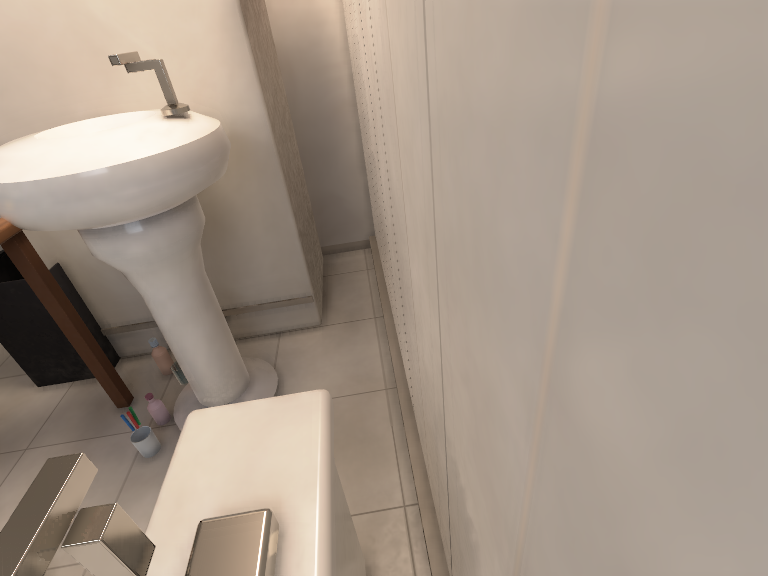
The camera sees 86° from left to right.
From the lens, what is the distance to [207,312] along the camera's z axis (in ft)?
4.37

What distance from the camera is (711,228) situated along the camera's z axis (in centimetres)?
9.0

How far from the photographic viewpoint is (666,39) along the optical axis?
9.4 cm

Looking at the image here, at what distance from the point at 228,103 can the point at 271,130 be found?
156 mm

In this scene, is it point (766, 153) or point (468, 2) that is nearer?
point (766, 153)

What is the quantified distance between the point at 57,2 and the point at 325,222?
1.42 m

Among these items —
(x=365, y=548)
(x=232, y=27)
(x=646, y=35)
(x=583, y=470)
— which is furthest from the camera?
(x=232, y=27)

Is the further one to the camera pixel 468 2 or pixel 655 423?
pixel 468 2

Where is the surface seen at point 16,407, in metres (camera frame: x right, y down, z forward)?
(-1.531, 0.498, 1.702)

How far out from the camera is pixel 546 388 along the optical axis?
197 millimetres

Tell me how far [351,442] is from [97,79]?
1.42 meters

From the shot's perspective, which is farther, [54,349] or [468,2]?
[54,349]

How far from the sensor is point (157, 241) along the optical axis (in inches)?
42.99

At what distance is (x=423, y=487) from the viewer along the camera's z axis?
113.6 centimetres

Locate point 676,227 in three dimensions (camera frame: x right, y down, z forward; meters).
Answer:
(0.071, -0.015, 0.099)

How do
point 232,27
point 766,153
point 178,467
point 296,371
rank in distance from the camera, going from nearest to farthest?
1. point 766,153
2. point 178,467
3. point 232,27
4. point 296,371

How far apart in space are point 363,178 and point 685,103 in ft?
7.41

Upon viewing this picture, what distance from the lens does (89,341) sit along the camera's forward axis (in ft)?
4.79

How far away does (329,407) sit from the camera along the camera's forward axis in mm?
730

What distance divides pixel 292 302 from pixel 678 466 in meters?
1.77

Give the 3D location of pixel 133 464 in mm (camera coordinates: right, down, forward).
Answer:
(-860, 606, 1403)

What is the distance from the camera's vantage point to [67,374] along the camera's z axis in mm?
1768

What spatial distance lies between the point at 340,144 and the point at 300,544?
1961 millimetres
